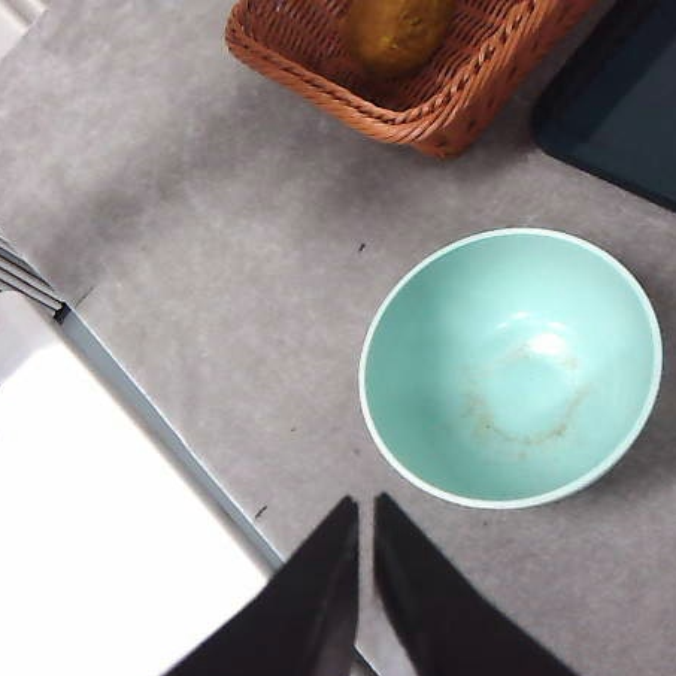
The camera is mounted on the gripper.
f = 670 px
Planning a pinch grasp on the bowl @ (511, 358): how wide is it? 4.8 inches or so.
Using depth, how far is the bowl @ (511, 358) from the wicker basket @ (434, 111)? It comes to 4.9 inches.
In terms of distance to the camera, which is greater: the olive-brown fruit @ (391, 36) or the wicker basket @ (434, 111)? The olive-brown fruit is further away.
